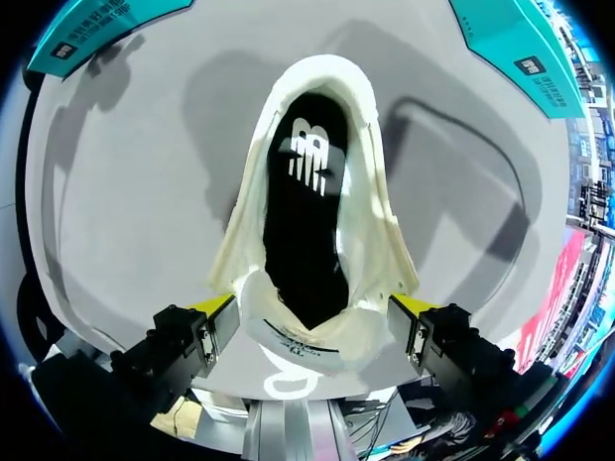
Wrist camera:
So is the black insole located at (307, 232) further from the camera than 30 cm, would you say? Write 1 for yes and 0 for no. 0
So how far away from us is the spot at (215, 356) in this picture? 8.2 cm.
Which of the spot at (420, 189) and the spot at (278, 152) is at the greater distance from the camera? That would be the spot at (420, 189).
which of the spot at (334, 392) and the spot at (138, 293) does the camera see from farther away The spot at (334, 392) sits farther back.
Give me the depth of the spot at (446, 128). Maybe 19.0 cm.
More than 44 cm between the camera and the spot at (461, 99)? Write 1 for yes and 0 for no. 0
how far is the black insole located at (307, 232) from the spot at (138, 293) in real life Around 25.6 cm.
